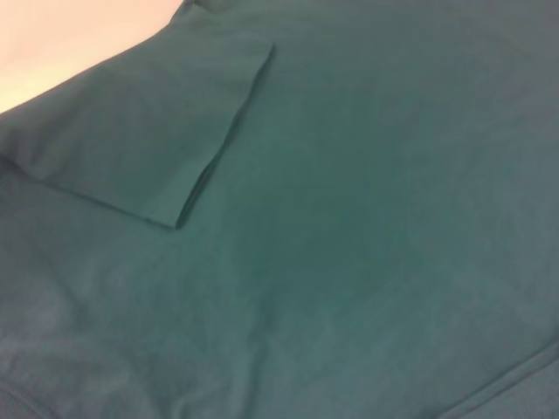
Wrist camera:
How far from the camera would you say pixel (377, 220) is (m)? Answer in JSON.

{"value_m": 0.341}

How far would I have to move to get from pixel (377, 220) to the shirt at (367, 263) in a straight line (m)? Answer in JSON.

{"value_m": 0.033}

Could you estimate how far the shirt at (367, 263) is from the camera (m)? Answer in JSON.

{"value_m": 0.323}

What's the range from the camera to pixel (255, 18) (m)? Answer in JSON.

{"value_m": 0.456}

